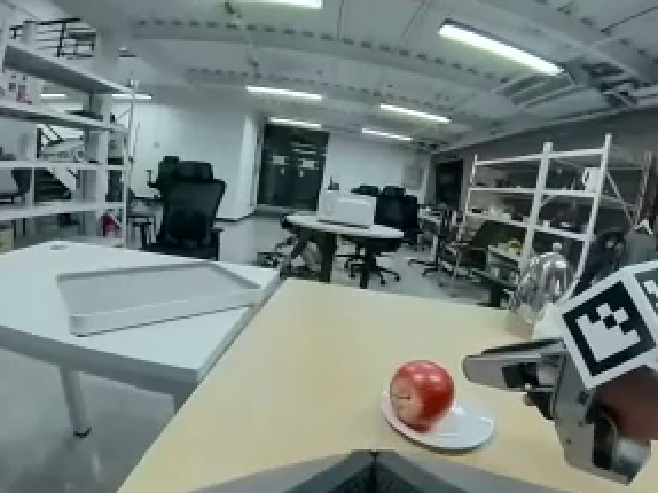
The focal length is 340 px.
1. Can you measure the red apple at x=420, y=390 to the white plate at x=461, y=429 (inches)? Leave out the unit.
3.4
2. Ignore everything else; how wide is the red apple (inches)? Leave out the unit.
3.1
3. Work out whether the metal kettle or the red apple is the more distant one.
metal kettle
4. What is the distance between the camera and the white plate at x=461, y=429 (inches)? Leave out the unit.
16.0
